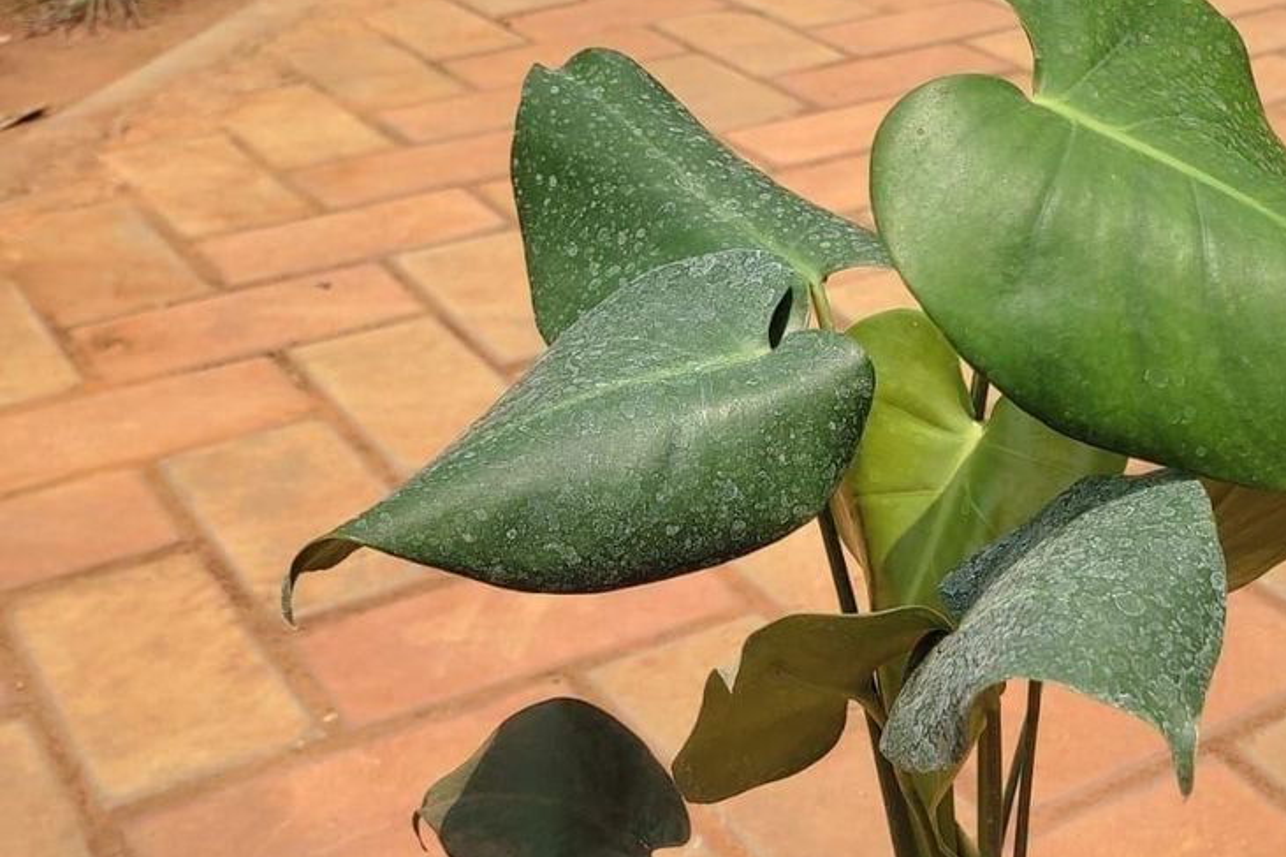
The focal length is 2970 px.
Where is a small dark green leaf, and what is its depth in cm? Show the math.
Pixel: (634, 446)
Edges: (284, 602), (855, 347)
Apparent size = sqrt((855 - 284)^2 + (602 - 347)^2) = 625 px
Physical size: about 14.0 cm
Distance = focal length * physical size / apparent size = 2970 * 14.0 / 625 = 66.5 cm
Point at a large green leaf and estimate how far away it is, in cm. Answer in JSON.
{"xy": [1212, 268], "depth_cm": 68.1}
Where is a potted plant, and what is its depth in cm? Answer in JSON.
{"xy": [956, 599], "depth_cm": 69.9}
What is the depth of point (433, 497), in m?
0.653
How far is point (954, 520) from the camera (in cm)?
77.1
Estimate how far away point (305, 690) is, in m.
1.279
